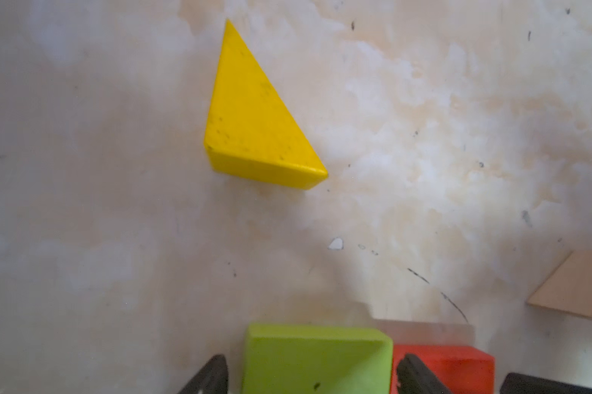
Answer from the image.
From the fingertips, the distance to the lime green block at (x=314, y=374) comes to 0.004 m.
